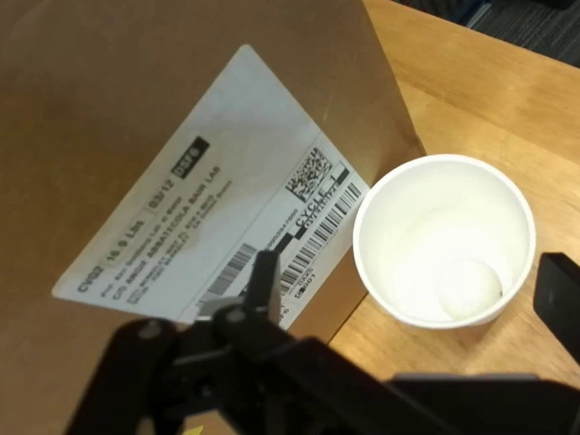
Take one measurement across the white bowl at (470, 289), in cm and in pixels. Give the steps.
Real span ≈ 8.7 cm
Opposite edges: (353, 241), (535, 241)
Span in pixels = 535 − 353 = 182 px
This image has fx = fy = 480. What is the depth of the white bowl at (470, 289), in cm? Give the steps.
Distance = focal length × real span / span in pixels = 480 × 8.7 / 182 = 22.9 cm
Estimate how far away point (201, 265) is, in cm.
19.4
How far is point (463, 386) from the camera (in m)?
0.094
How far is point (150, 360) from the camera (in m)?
0.097
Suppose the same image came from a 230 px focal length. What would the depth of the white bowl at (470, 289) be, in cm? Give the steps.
Distance = focal length × real span / span in pixels = 230 × 8.7 / 182 = 11.0 cm
